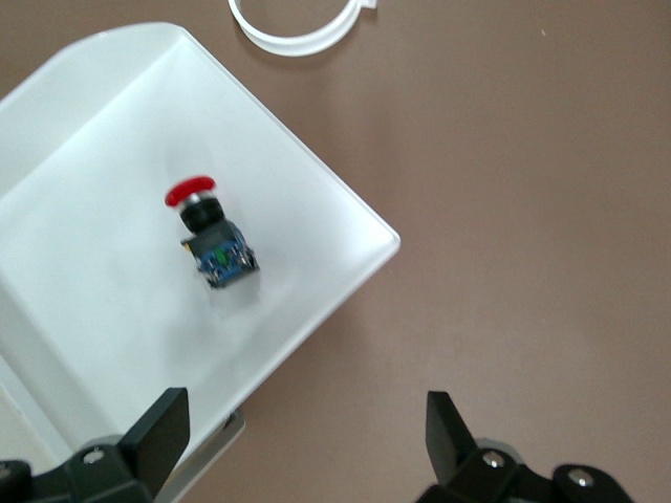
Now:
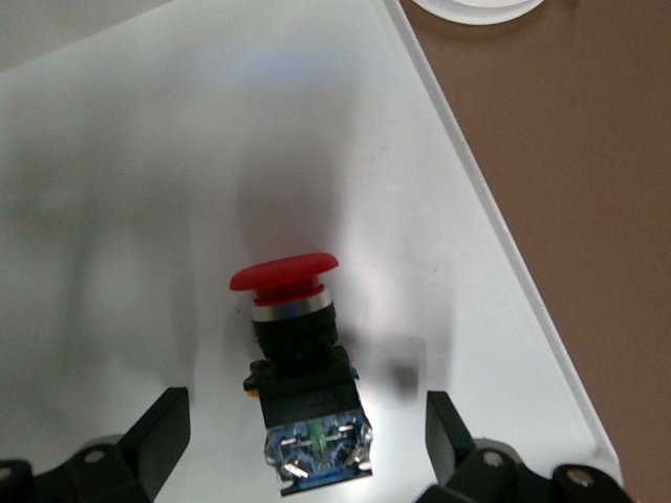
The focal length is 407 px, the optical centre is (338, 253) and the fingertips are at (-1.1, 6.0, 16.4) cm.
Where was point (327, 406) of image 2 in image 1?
[220, 239]
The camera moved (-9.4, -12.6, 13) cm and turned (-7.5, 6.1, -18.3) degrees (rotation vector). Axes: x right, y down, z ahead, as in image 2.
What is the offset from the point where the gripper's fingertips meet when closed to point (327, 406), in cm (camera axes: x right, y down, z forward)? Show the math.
Same point in image 1: (220, 239)
Lens distortion: small
With the camera's turn undone = (220, 239) rotated by (7.5, -6.1, 18.3) degrees = (189, 139)
Disparity in y = 139 − 406 = -267 px
Pixels from centre = 139 − 253 = -114 px
Depth = (focal length × move down − pixels from centre × move ahead) ÷ disparity = (407 × (-12.6) − (-114) × 13) ÷ (-267) = (-5128.2 − (-1482)) ÷ (-267) = -3646.2 ÷ (-267) = 13.7 cm
Right of the camera = (x − centre x) × depth ÷ focal length = (327 − 338) × 13.7 ÷ 407 = -0.4 cm
Down from the camera = (y − centre y) × depth ÷ focal length = (406 − 253) × 13.7 ÷ 407 = 5.2 cm
From the fingertips = (right, down, depth) − fingertips = (-0.4, 5.2, 13.7) − (-1.1, 6.0, 16.4) = (0.7, -0.8, -2.7) cm
If I closed now, would that point be between the fingertips? maybe
